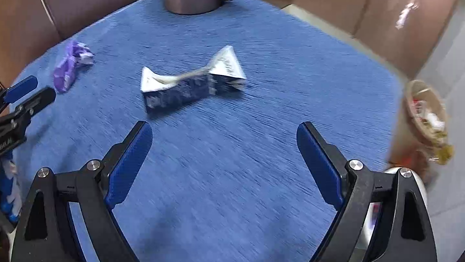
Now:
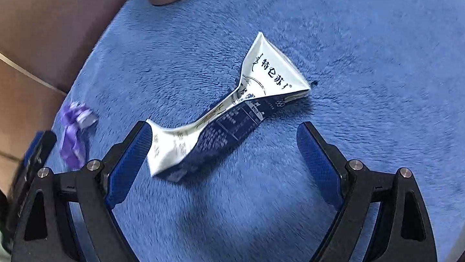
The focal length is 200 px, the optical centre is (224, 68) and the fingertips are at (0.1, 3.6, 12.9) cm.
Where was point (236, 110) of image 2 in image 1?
[202, 78]
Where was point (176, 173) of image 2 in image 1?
[153, 99]
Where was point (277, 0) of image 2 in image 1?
[247, 39]
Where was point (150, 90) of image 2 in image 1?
[145, 59]
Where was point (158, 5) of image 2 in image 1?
[170, 11]
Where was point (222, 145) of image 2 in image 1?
[185, 96]
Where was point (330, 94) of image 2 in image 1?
[255, 94]
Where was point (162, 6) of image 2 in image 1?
[173, 13]
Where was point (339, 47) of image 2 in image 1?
[272, 75]
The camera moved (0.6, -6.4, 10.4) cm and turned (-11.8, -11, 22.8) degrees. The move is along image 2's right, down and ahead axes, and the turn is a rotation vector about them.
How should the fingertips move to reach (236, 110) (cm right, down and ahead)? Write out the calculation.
Match in image 1: (202, 78)
Lens distortion: small
Without the rotation = (202, 78) rotated by (11.8, 11, -22.8) degrees = (237, 38)
Parallax in y = 38 - 110 = -72 px
Pixels from centre = 38 - 68 = -30 px
Depth = (focal length * move down - pixels from centre * move ahead) / parallax = (200 * (-6.4) - (-30) * 10.4) / (-72) = (-1280 - (-312)) / (-72) = -968 / (-72) = 13.4 cm
Right of the camera = (x - centre x) * depth / focal length = (236 - 224) * 13.4 / 200 = 0.8 cm
Down from the camera = (y - centre y) * depth / focal length = (110 - 68) * 13.4 / 200 = 2.8 cm
From the fingertips = (right, down, depth) - fingertips = (0.8, 2.8, 13.4) - (0.1, 3.6, 12.9) = (0.7, -0.8, 0.5) cm
Between the fingers? maybe
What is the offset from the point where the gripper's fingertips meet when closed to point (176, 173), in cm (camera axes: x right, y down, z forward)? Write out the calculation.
Match in image 1: (153, 99)
Lens distortion: too large to triangulate
Estimated depth ~ 14.1 cm
Right of the camera ~ -3.8 cm
Down from the camera ~ 8.4 cm
From the fingertips = (right, down, depth) - fingertips = (-3.8, 8.4, 14.1) - (0.1, 3.6, 12.9) = (-3.9, 4.8, 1.2) cm
Between the fingers? no
